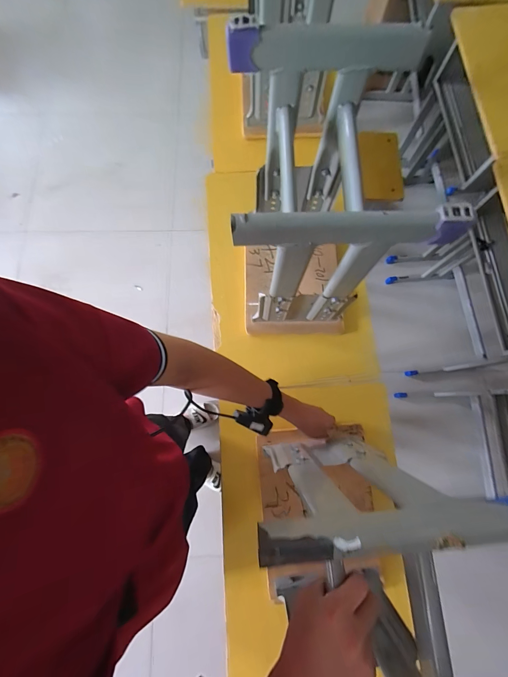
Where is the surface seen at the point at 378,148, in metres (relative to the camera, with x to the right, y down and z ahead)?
(0.505, -0.771, 1.172)

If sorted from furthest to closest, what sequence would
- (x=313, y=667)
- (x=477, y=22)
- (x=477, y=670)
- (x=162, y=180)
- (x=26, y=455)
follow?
(x=162, y=180), (x=477, y=670), (x=477, y=22), (x=313, y=667), (x=26, y=455)

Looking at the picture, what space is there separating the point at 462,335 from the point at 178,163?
1734mm

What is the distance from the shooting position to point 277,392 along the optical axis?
0.495 metres

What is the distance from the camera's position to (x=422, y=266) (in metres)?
1.358

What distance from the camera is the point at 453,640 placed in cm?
116.5

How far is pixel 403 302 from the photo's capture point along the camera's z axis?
1423 mm

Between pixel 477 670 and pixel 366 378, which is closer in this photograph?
pixel 366 378

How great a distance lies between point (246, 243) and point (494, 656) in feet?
5.846

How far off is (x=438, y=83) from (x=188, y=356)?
1.347 m

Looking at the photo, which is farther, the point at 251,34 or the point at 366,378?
the point at 366,378

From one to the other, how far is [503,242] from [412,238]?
81.9 centimetres

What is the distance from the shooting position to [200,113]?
4.566 feet

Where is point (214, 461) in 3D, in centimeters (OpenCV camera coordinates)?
(-16.8, 52.9, 124.0)

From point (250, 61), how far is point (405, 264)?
1252mm

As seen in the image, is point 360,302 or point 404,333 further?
point 404,333

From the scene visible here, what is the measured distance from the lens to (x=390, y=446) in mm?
626

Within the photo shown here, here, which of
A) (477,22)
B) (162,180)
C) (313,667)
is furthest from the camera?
(162,180)

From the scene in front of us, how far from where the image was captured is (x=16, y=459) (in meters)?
0.183

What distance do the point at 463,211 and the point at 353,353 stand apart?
0.428 m

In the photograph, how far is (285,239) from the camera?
335 millimetres

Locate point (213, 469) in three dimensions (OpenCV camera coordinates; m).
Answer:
(-0.168, 0.549, 1.209)

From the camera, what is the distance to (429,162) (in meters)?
1.357
